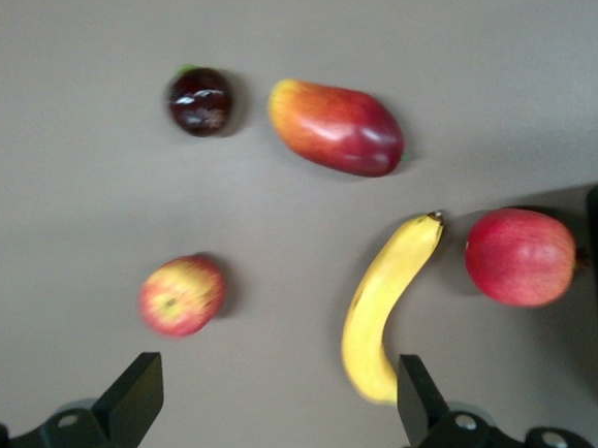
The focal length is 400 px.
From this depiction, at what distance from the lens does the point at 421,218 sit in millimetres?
340

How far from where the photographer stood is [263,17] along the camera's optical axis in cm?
36.2

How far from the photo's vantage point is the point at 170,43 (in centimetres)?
38.5

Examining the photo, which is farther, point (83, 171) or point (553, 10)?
point (83, 171)

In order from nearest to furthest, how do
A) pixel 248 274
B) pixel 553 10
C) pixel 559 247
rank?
pixel 559 247 → pixel 553 10 → pixel 248 274

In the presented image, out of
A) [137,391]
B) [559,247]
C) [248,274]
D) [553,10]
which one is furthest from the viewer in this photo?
[248,274]

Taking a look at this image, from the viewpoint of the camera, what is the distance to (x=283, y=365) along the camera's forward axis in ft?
1.377

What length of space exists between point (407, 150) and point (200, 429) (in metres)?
0.380

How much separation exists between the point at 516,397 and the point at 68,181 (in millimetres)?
507

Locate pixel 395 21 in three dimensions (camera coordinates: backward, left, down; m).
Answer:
(-0.339, -0.082, -0.174)

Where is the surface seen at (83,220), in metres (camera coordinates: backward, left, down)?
(-0.441, 0.237, -0.004)

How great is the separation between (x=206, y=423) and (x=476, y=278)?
337 mm

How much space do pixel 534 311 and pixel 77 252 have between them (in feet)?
1.551

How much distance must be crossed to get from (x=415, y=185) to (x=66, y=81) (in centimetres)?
37.0

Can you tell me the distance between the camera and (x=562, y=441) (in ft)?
0.304

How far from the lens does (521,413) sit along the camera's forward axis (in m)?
0.373

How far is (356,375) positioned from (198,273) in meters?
0.173

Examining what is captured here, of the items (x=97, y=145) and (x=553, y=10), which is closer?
(x=553, y=10)

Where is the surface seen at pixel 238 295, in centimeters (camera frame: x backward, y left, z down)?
(-41.7, 6.3, 7.5)

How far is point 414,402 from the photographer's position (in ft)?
0.413

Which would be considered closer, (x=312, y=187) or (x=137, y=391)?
(x=137, y=391)

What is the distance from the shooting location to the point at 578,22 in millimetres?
310

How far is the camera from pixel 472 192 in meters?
0.350
